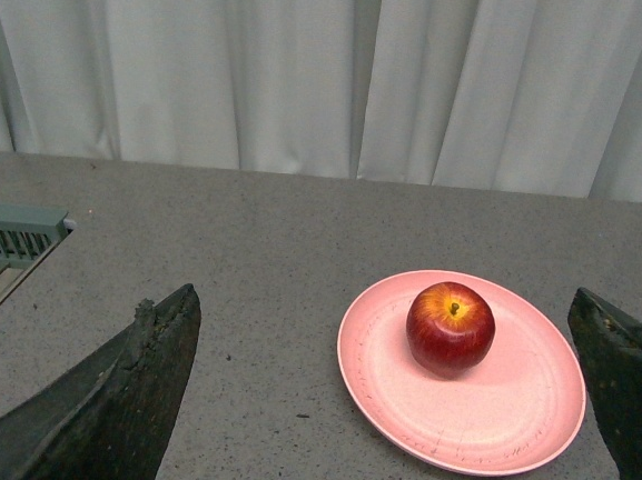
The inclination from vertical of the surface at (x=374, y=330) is 74 deg.
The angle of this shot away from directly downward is 54 deg.
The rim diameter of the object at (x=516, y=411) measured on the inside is 0.209 metres.
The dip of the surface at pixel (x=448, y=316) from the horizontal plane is 17 deg.
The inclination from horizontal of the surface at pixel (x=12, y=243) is 88 deg.
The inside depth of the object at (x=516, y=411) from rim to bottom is 0.023 metres.
